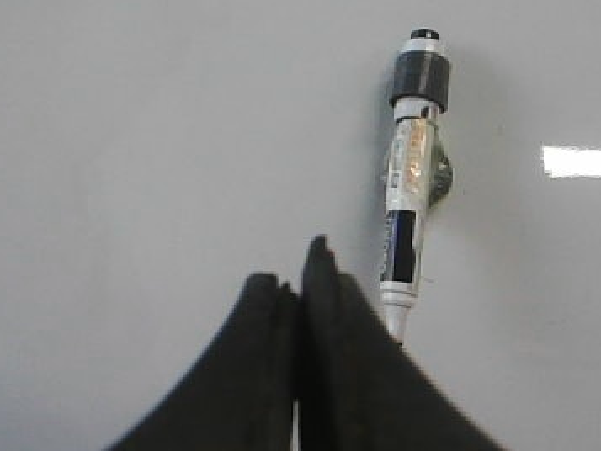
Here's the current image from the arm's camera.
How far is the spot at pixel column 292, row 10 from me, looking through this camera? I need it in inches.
That's 14 in.
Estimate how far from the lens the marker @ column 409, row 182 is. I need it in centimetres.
About 33 cm from the camera.
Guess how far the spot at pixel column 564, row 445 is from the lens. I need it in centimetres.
35 cm or so.
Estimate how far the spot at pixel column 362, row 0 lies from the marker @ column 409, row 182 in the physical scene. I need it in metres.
Roughly 0.09 m.
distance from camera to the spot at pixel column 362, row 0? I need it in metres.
It's about 0.36 m away.
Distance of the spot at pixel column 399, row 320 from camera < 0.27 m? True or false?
false
